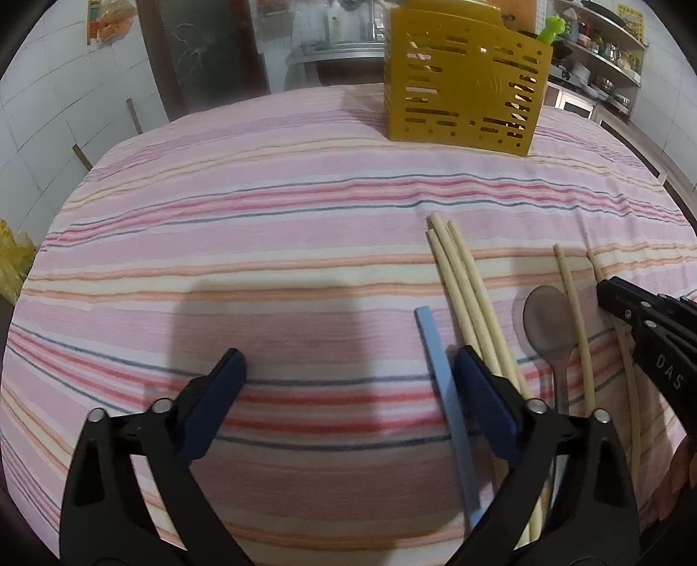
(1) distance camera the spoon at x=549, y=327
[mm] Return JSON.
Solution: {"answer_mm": 104}
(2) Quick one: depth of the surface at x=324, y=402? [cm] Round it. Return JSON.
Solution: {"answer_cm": 10}
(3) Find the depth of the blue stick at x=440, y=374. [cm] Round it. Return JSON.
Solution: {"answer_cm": 10}
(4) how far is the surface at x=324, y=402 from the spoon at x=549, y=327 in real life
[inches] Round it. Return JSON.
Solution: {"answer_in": 4}
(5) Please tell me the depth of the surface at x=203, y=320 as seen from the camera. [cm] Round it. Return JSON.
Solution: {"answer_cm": 12}
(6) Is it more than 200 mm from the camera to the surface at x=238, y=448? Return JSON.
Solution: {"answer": false}
